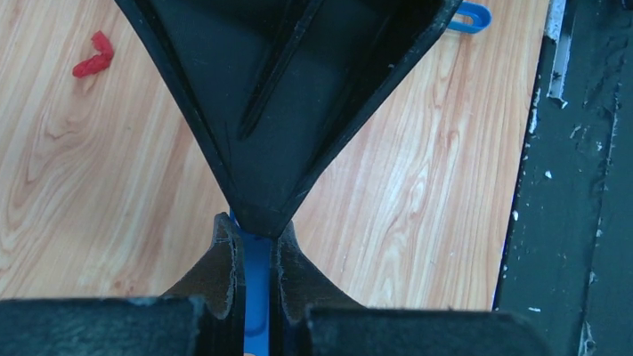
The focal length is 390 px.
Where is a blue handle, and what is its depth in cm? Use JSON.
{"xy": [471, 10], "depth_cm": 31.1}
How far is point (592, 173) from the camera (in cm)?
30.2
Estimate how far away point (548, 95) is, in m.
0.314
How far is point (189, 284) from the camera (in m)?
0.082
